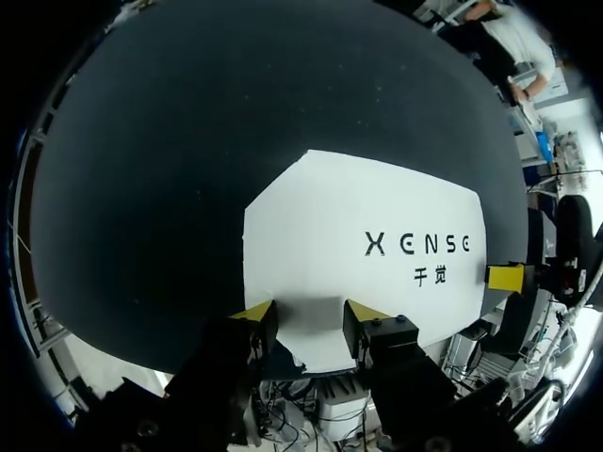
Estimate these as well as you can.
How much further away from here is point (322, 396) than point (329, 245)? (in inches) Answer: 22.9 inches
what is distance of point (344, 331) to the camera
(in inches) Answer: 4.6 inches
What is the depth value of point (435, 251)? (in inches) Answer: 6.2 inches
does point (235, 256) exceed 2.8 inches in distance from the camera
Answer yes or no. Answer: yes
